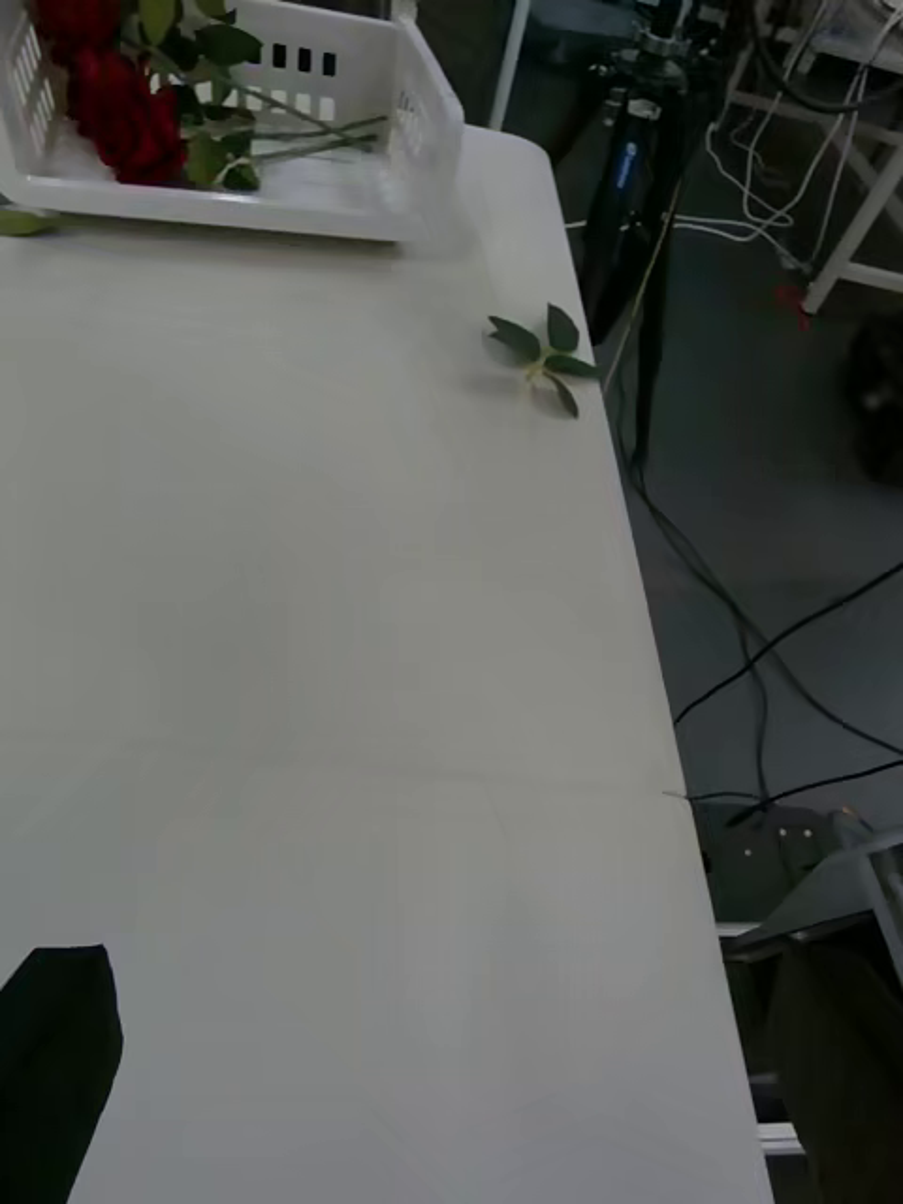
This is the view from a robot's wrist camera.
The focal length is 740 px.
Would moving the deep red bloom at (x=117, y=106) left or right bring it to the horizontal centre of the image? right
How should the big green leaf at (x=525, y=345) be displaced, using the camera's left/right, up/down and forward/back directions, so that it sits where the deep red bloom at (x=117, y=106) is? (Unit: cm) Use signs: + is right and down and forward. (-33.7, -19.5, -1.3)
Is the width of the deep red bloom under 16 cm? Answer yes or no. yes
